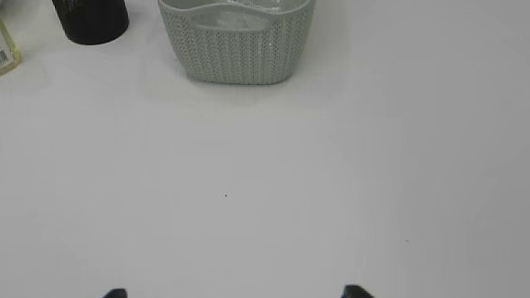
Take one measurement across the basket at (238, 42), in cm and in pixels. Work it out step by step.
Actual size ≈ 13.3 cm
Edge pixels: (170, 42), (305, 42)
Apparent size = 305 - 170 = 135 px
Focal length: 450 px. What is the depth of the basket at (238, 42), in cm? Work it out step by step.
Depth = focal length · actual size / apparent size = 450 · 13.3 / 135 = 44.3 cm
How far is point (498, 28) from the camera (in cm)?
51.9
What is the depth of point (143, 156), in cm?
43.5
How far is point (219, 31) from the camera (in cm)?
42.1
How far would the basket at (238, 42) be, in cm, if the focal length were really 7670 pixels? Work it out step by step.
Depth = focal length · actual size / apparent size = 7670 · 13.3 / 135 = 755.6 cm
